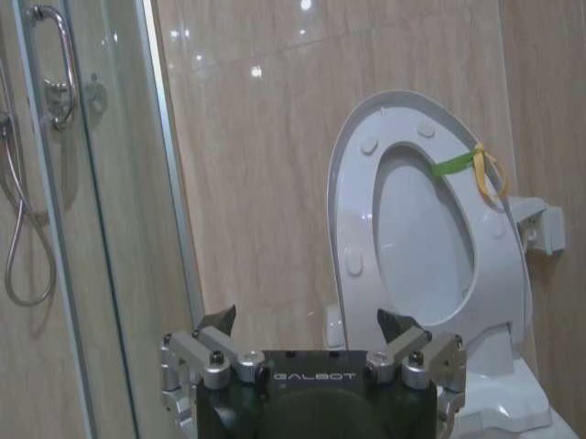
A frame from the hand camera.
Q1. Which is closer to where the photo was taken from, the spot at [16, 77] or the spot at [421, 259]? Tell me briefly.
A1. The spot at [421, 259] is nearer the lens.

Q2. what is distance of the spot at [140, 180] to the camera
(Unit: inches) Tell me briefly.
A2. 31.4 inches or so.

Q3. Tell me how far into the scene the spot at [523, 401] sits, measured from the camera. (Unit: inches) Tell me briefly.
A3. Its depth is about 23.4 inches.

Q4. In this image, is the spot at [147, 353] over 40 inches away from the camera?
A4. no

